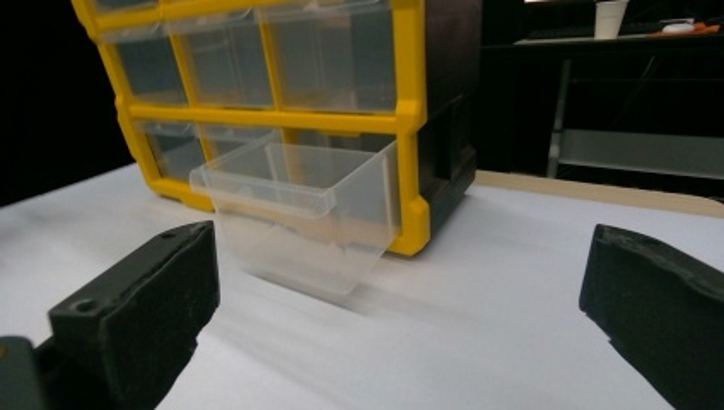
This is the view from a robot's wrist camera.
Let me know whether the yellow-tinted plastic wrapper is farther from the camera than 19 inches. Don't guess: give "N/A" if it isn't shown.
N/A
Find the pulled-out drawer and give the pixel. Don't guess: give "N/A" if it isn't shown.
(299, 212)
